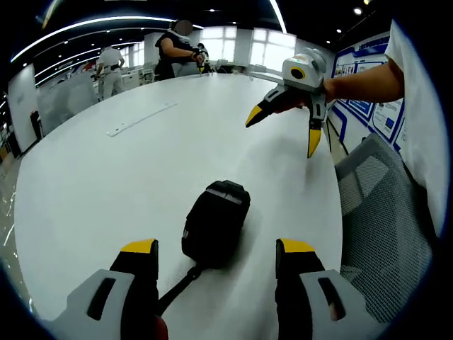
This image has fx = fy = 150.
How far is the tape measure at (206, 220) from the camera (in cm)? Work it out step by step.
Real span ~ 4.5 cm
Endpoints: (187, 214), (240, 232)
Span in pixels = sqrt((240 - 187)**2 + (232 - 214)**2) = 56 px
Distance = focal length * real span / span in pixels = 150 * 4.5 / 56 = 12.1 cm
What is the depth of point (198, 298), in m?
0.119
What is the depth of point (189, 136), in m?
0.352
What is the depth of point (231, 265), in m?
0.152
